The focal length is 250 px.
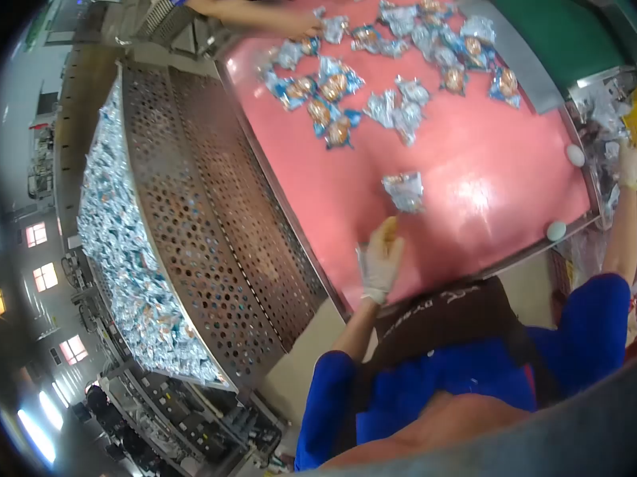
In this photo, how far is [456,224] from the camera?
0.524 meters

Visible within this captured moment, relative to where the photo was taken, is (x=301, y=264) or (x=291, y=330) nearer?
(x=291, y=330)

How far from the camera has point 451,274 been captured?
22.48 inches

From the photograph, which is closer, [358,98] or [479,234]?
[479,234]

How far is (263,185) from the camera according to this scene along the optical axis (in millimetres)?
677

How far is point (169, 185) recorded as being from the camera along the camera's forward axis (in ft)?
1.349

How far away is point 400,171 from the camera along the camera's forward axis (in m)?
0.552

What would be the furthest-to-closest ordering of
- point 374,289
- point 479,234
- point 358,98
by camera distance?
point 358,98 > point 479,234 > point 374,289

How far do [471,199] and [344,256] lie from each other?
36.8 cm

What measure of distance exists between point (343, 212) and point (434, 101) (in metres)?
0.371

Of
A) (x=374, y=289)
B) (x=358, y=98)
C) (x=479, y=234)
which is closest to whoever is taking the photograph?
(x=374, y=289)

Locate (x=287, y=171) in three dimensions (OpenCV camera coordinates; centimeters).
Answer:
(-8.9, -18.7, 66.2)

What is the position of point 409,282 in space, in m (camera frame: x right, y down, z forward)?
(0.241, 0.119, 0.616)

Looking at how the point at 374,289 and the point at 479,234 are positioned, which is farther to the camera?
the point at 479,234

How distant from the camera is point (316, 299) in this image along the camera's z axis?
68.0 centimetres

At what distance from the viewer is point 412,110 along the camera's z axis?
1.540ft

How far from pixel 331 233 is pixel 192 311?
42.2 cm

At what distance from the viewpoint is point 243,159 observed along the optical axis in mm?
637

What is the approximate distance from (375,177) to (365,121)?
5.51 inches

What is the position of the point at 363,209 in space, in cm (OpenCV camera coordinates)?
(11.5, -7.4, 62.0)

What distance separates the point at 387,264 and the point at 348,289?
262 mm

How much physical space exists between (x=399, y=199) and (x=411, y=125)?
6.95 inches

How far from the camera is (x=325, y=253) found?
2.271 feet
